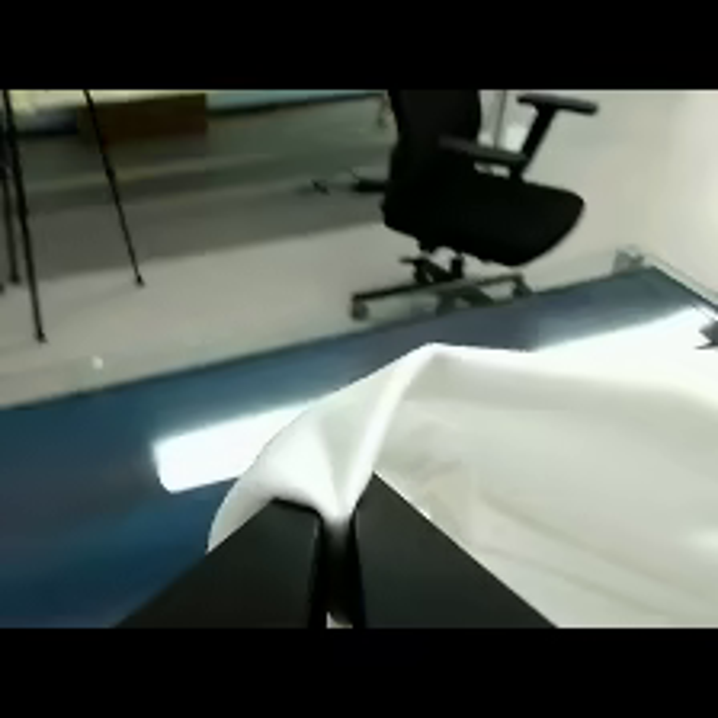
In this image, is pixel (626, 344) over 60 cm away from the camera? -> Yes.
How far apart are pixel (658, 341) and pixel (97, 540) in real space, point to point? Report lengths in centimeters. Answer in a sentence. -> A string stretched from pixel (658, 341) to pixel (97, 540) would measure 88.1 cm.
Roughly how far is pixel (123, 389) from pixel (116, 408) in the actual scene? Report lengths in centimeters. Answer in a sentence. -> From pixel (123, 389) to pixel (116, 408) it is 4.1 cm.
Give the depth of pixel (123, 389) relative to the camera. Report lengths in centimeters. Answer in a sentence. -> The camera sees pixel (123, 389) at a depth of 106.3 cm.
How much farther away does pixel (116, 408) sit than pixel (97, 540)? Report lengths in centimeters. Answer in a sentence. -> Behind pixel (97, 540), at a greater camera distance, sits pixel (116, 408), by 17.9 cm.
Does pixel (658, 341) appear closer to the camera than pixel (116, 421) in this picture? -> No.
How far is pixel (645, 322) to pixel (626, 344)? Report lengths in centimeters. Answer in a sentence. -> The distance from pixel (645, 322) to pixel (626, 344) is 8.4 cm.
Tell me the distance between the camera and pixel (645, 322). Report lengths in centimeters. Answer in a sentence. -> The camera depth at pixel (645, 322) is 125.0 cm.
